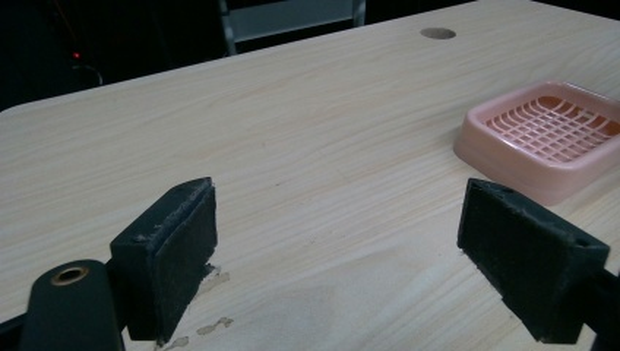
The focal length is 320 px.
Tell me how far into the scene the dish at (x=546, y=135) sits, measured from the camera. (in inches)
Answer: 9.9 in
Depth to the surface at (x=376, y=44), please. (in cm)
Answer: 43.0 cm
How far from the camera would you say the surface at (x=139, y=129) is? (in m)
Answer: 0.305 m
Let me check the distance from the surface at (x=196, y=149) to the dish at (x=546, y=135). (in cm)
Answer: 29.0 cm
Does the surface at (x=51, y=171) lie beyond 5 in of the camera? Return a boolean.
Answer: true
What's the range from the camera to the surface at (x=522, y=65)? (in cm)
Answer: 37.3 cm
